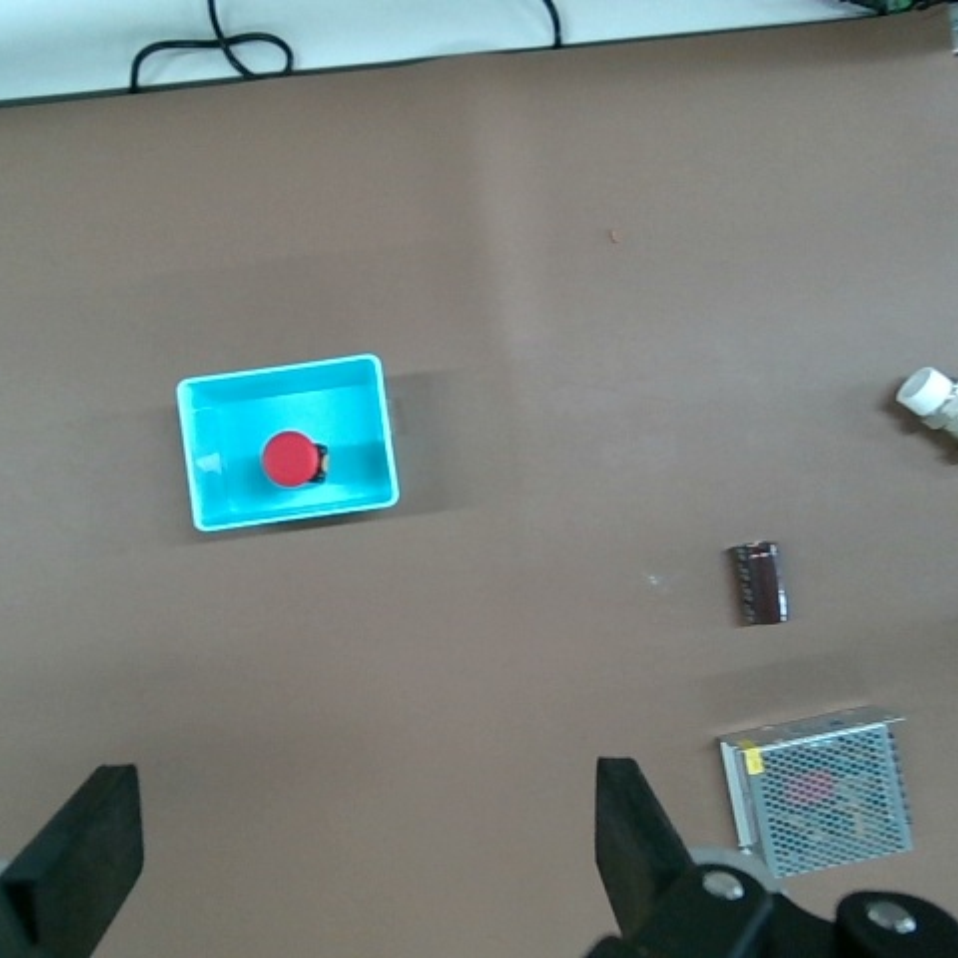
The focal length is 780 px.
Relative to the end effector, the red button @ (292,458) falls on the left.
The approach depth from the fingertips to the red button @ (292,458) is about 0.372 metres.
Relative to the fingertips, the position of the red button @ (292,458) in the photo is higher.
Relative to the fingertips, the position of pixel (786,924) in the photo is lower.
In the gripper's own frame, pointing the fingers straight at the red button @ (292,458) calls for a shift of 0.079 metres left and 0.050 metres up.
